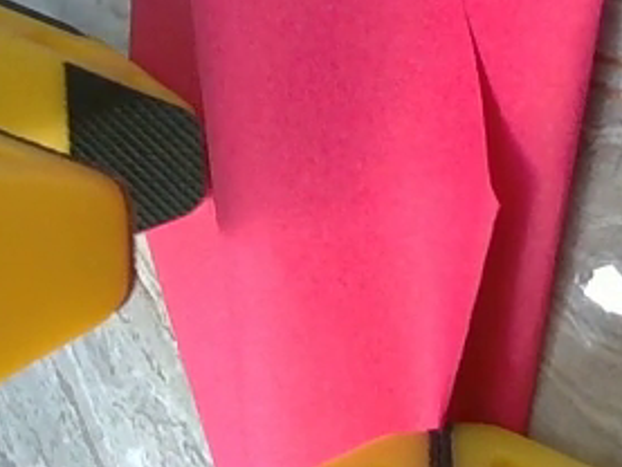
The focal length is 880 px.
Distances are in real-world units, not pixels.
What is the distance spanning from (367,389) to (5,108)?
0.068 meters

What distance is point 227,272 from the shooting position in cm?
13.2

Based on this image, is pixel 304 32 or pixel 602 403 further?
pixel 304 32

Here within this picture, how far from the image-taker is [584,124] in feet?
0.250

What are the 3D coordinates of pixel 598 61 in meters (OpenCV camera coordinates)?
(0.025, -0.015, 0.074)

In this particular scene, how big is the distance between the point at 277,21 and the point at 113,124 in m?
0.037

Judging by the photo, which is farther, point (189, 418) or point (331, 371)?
point (189, 418)

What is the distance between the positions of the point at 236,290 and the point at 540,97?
6.5 cm

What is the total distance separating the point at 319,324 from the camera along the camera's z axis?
11.3 centimetres

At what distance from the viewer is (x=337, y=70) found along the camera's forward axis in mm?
99

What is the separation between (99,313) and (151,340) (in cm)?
7.0

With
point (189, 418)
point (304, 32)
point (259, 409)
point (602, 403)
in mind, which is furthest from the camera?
point (189, 418)

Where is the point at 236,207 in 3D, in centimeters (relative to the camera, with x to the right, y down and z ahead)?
(-1.0, -0.4, 12.2)

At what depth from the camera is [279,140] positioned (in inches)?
4.37

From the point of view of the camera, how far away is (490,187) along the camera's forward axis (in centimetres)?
8.3

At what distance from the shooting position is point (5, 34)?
13.1 centimetres

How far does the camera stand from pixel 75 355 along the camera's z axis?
0.665ft

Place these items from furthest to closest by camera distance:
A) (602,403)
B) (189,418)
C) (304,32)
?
(189,418) → (304,32) → (602,403)

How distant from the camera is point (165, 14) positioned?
135mm

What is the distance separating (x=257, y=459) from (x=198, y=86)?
0.179 ft

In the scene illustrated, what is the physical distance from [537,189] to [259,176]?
4.6 cm

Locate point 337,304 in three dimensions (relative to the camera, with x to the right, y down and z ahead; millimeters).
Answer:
(4, 8, 109)
